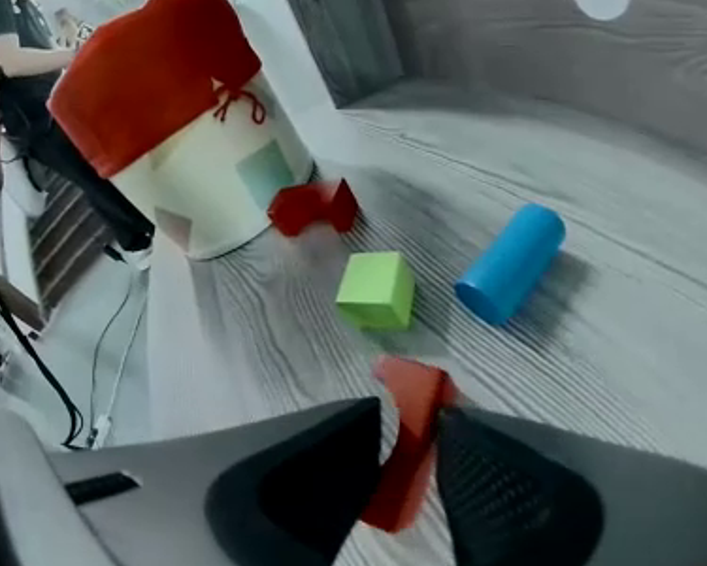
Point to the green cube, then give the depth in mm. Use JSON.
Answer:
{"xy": [376, 293], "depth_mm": 134}

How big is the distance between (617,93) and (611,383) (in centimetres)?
23.9

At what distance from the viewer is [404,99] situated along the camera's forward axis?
0.322 m

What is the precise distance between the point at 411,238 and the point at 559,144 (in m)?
0.149

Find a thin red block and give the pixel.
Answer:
[415, 400]

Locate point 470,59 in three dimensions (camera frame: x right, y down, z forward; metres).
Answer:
(0.128, -0.265, 0.256)

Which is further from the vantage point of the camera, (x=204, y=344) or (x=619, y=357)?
(x=204, y=344)

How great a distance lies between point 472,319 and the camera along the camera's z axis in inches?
5.40

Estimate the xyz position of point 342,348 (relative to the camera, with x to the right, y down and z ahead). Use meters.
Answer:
(-0.007, 0.037, 0.163)

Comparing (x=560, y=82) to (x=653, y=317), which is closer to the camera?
(x=653, y=317)

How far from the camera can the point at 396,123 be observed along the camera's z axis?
0.287m

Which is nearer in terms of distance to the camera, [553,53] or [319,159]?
[553,53]

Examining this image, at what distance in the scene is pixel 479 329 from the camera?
0.436ft

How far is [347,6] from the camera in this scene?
11.27 inches

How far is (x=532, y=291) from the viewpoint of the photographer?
0.425ft

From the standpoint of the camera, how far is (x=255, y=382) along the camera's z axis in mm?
176

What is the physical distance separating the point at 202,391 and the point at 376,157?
0.244 meters

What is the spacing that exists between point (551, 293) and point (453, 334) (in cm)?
5.6

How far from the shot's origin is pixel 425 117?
10.73 inches
